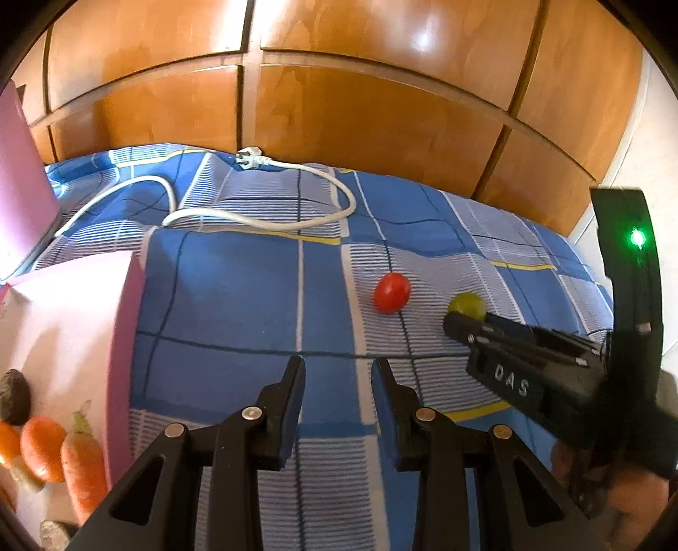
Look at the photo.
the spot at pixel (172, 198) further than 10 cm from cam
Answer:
yes
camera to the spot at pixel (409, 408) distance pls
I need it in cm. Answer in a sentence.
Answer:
The spot at pixel (409, 408) sits 8.0 cm from the camera.
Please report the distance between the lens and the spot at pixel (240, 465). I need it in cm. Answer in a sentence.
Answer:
The distance from the camera to the spot at pixel (240, 465) is 5.6 cm.
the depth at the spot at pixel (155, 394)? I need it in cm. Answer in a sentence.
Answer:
From the lens, the spot at pixel (155, 394) is about 11.8 cm away.
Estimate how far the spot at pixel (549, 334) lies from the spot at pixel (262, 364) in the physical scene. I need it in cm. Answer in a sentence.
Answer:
From the spot at pixel (262, 364) to the spot at pixel (549, 334) it is 19.5 cm.
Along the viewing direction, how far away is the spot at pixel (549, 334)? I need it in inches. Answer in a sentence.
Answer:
In this image, the depth of the spot at pixel (549, 334) is roughly 5.4 in.
